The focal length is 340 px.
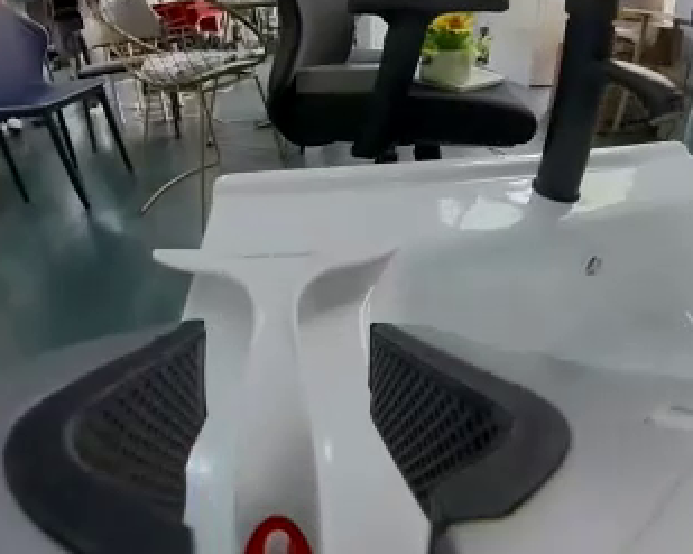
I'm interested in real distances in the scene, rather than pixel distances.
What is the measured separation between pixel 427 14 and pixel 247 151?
1.209 metres

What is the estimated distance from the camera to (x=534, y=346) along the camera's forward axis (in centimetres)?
18.8

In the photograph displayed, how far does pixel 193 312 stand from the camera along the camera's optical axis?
0.185m

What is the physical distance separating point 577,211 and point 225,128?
5.768 ft

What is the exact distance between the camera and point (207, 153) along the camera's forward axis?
1.404 metres

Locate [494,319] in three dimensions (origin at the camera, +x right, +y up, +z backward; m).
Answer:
(0.084, -0.027, -0.198)

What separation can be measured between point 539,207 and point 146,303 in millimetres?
849

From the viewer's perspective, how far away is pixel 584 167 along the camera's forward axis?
264 mm

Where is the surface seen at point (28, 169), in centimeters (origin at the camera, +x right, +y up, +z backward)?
(-161.9, 43.1, -122.5)

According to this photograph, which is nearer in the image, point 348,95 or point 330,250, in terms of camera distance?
point 330,250

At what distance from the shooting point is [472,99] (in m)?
0.538

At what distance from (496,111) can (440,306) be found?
48.5 centimetres

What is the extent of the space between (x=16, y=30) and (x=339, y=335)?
5.504 feet

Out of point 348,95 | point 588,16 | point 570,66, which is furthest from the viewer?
point 348,95

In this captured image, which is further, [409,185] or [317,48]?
[317,48]

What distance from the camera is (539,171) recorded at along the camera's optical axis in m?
0.286

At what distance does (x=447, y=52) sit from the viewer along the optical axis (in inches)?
24.90

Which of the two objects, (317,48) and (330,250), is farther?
(317,48)

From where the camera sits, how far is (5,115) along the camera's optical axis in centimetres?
71.2

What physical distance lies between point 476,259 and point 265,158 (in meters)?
1.336

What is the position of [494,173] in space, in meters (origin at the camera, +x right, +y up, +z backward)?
(0.149, 0.094, -0.318)

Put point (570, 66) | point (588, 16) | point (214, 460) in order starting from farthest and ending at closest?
point (570, 66), point (588, 16), point (214, 460)

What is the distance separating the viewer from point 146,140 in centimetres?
150.7
